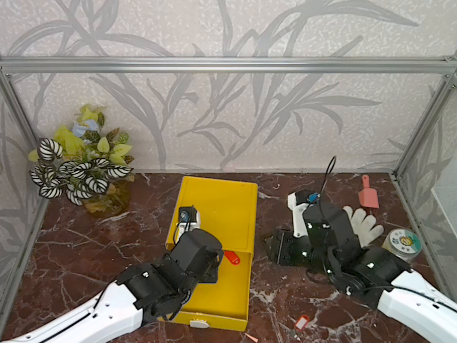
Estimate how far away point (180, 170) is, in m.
1.26
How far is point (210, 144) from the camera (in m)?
1.20
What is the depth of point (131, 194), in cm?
117.9
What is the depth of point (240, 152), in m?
1.22
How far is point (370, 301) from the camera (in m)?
0.54
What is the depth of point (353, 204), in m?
1.15
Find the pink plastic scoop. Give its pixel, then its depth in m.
(369, 199), 1.132 m
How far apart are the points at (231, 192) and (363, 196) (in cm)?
49.7
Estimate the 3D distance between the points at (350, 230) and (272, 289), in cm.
43.0
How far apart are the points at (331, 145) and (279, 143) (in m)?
0.17
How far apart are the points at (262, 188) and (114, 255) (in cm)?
50.4
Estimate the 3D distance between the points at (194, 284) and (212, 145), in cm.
66.3
